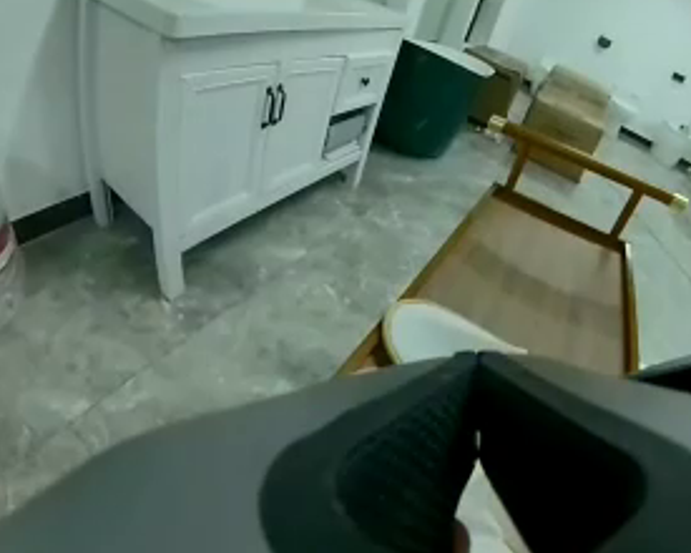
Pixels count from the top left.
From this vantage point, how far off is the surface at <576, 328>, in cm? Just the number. 44.8
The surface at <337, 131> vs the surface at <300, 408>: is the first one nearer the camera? no
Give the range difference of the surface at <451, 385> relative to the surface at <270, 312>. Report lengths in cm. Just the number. -110.0
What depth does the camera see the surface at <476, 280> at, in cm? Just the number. 49.3
